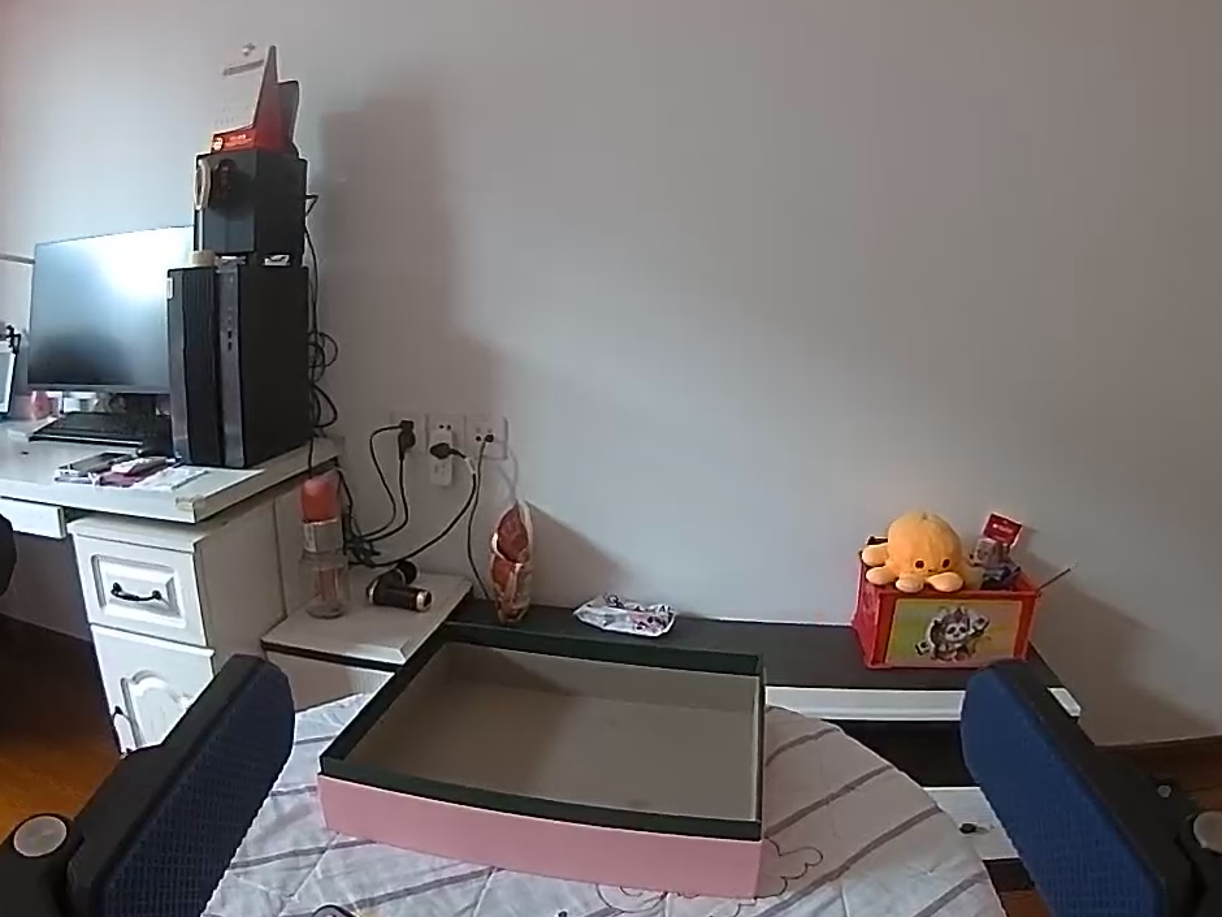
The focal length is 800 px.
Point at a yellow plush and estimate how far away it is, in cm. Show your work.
Location: (922, 554)
Endpoints: (915, 511), (915, 592)
Size in pixels = 592 - 511 = 81 px
True size ≈ 14.6 cm
Depth = focal length * true size / size in pixels = 800 * 14.6 / 81 = 144.2 cm
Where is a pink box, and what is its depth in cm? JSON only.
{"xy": [503, 753], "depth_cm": 56.9}
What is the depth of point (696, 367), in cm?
155.6
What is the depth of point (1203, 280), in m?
1.396
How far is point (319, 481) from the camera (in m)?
1.378
